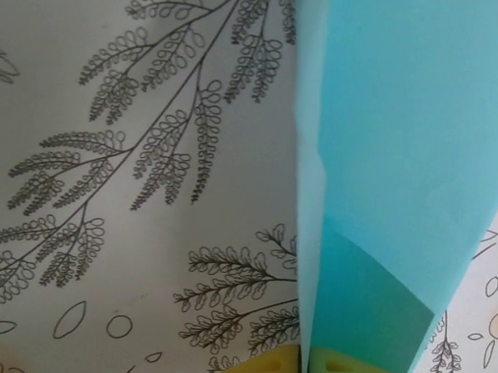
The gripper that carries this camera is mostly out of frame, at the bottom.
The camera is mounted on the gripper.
How much more must the gripper move forward for its fingers to be level with the creased turquoise paper plane @ <442, 79>?
A: 7.5 centimetres
B: 3.1 centimetres
C: 11.7 centimetres
D: 4.8 centimetres
B: 3.1 centimetres
To line the hand up with the creased turquoise paper plane @ <442, 79>, how far left or right, and how far up or down?
A: left by 3.4 centimetres; up by 6.3 centimetres
B: left by 3.4 centimetres; down by 6.3 centimetres
C: right by 3.4 centimetres; up by 6.3 centimetres
D: right by 3.4 centimetres; down by 6.3 centimetres
C: right by 3.4 centimetres; up by 6.3 centimetres
